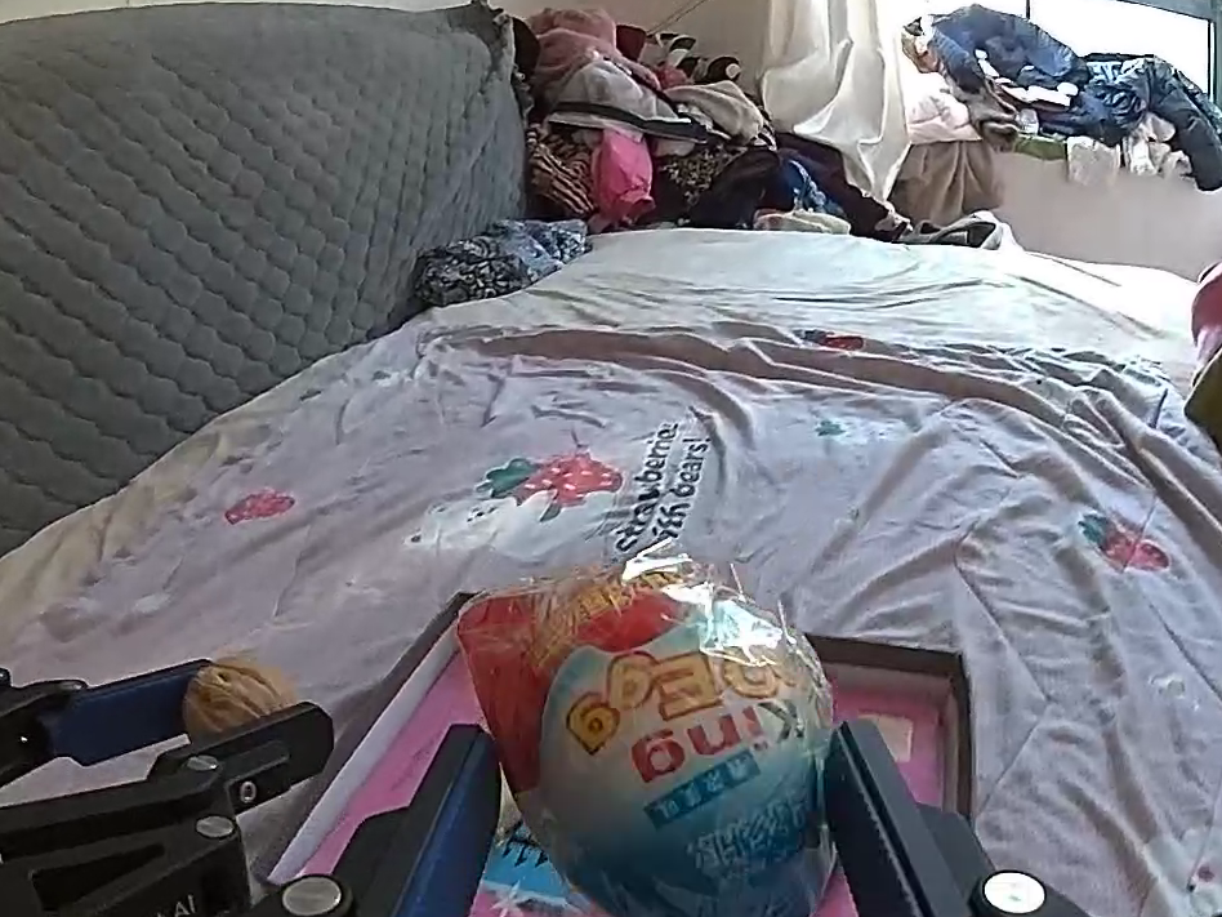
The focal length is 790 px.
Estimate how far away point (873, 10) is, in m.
1.966
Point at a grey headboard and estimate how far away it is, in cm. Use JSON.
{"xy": [117, 219], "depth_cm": 71.2}
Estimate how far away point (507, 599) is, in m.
0.130
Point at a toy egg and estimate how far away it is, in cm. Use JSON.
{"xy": [676, 802], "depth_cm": 10.1}
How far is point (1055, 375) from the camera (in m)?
0.789
